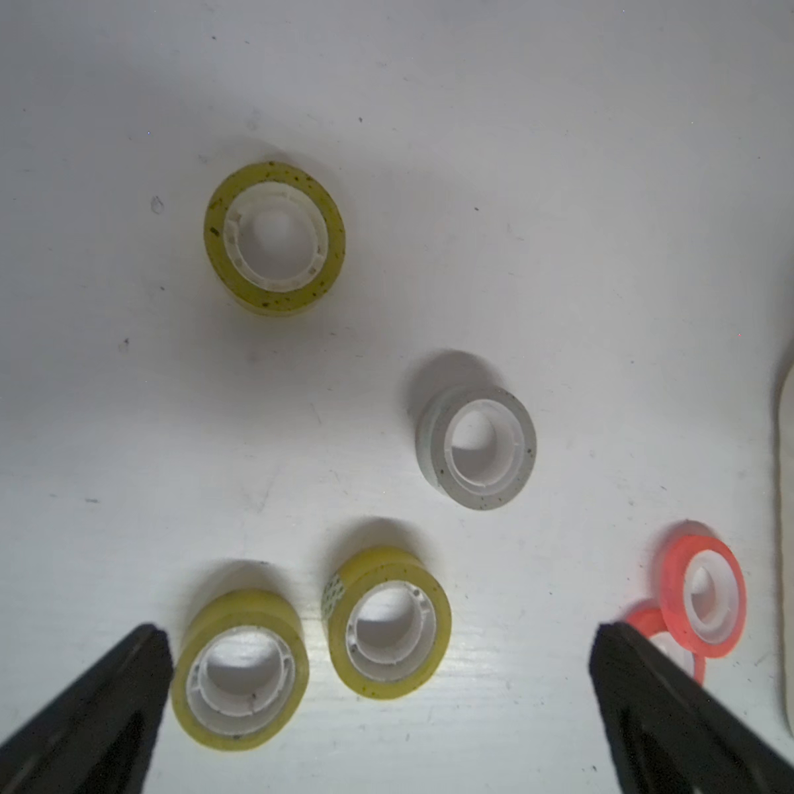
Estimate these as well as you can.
**How much further along its pointing direction must the tool tip go to reach the level of the tape seen at (385, 654)?**
4.9 cm.

**Per the end effector's camera, does it need to go up or down to point at the tape seen at (385, 654)?**
Down.

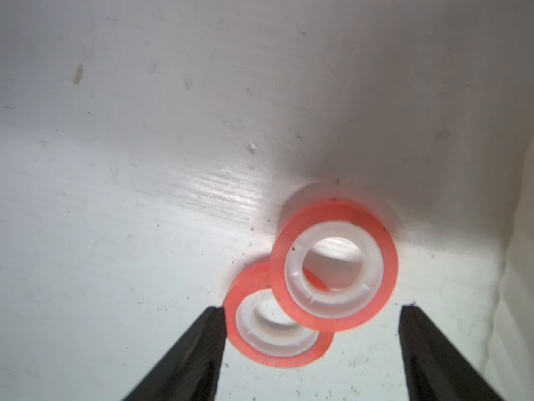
**How much further along its pointing direction must the tool tip go to reach the level of the tape roll seen at (277, 345)?**
2.5 cm.

**Per the end effector's camera, does it need to go up or down to point at the tape roll seen at (277, 345)?**
Down.

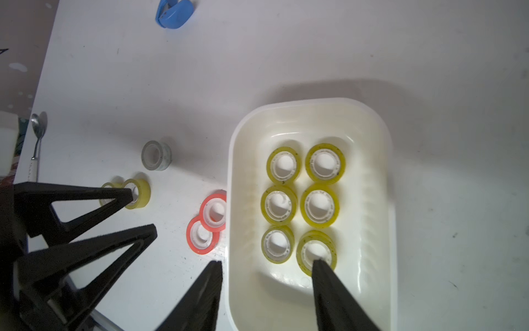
**How much further along its pointing direction must the tool tip go to reach the level of the tape roll seen at (315, 237)?**
10.4 cm.

